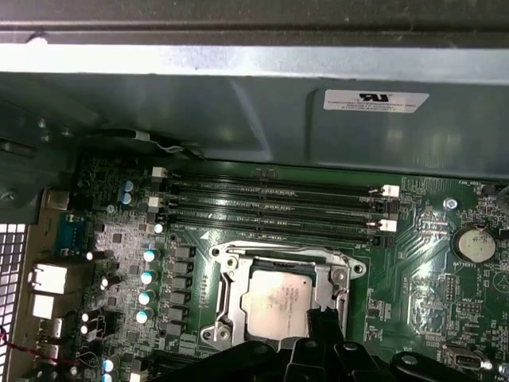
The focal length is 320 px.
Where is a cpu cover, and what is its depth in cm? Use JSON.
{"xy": [240, 274], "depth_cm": 20.6}
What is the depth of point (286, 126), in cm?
13.6
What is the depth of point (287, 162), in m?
0.210
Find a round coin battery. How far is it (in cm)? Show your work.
Pixel: (475, 244)
Edge pixels: (460, 258), (488, 230)
Apparent span = √((488 − 460)² + (258 − 230)²) = 40 px
Real span ≈ 2.3 cm
Distance = focal length × real span ÷ apparent span = 320 × 2.3 ÷ 40 = 18.4 cm
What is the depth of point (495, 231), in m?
0.190
